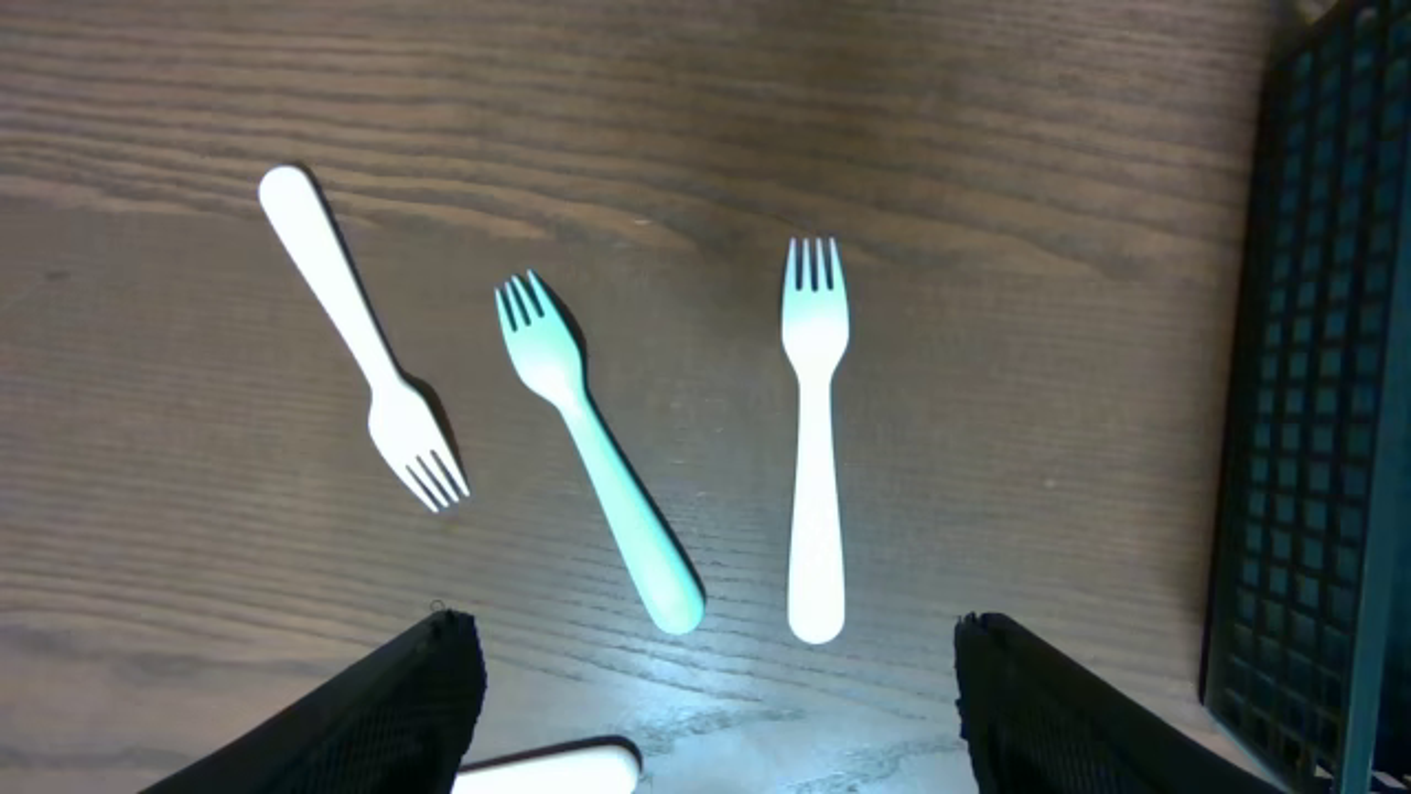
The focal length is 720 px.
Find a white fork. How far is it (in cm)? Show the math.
Pixel: (816, 294)
Edges: (815, 241), (815, 642)
Apparent size = 642 - 241 = 401 px
True size ~ 15.9 cm
Depth = focal length * true size / apparent size = 720 * 15.9 / 401 = 28.5 cm
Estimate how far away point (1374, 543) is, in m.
0.20
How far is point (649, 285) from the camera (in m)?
0.29
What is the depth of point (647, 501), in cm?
29.1
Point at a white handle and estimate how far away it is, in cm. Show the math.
Pixel: (292, 201)
Edges: (274, 168), (382, 383)
Apparent size = sqrt((382 - 274)**2 + (383 - 168)**2) = 241 px
True size ~ 10.2 cm
Depth = focal length * true size / apparent size = 720 * 10.2 / 241 = 30.5 cm
